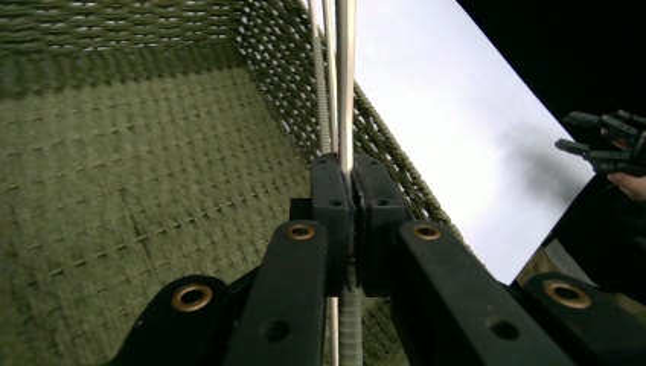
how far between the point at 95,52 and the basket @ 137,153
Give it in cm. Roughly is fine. 11 cm
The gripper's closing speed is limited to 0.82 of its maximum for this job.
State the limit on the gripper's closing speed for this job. 0.82 of its maximum
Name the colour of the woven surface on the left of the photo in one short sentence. The woven surface is olive green.
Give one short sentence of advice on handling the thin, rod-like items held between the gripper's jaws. Grip them firmly enough that they don't slip, but gently enough not to bend them.
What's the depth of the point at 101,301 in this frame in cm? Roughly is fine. 23 cm or so.
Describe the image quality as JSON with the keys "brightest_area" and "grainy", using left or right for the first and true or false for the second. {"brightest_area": "right", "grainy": true}
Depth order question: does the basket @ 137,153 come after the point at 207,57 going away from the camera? No.
